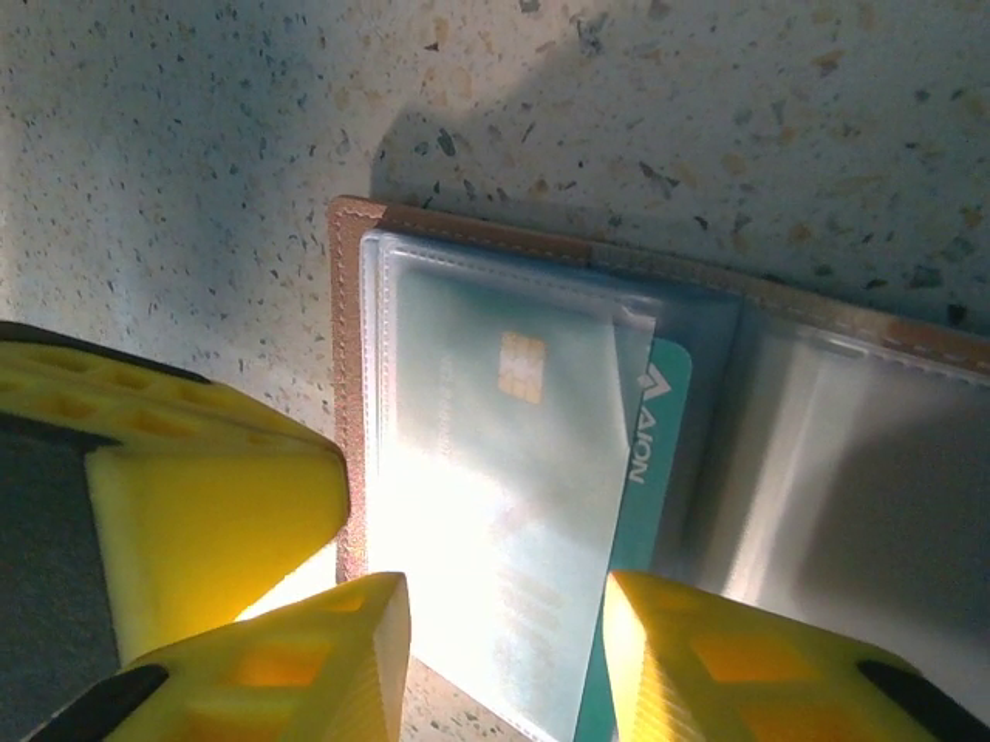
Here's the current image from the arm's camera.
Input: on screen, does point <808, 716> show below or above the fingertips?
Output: below
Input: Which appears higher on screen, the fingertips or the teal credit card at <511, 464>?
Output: the teal credit card at <511, 464>
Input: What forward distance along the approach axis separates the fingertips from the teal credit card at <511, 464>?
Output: 2.1 centimeters
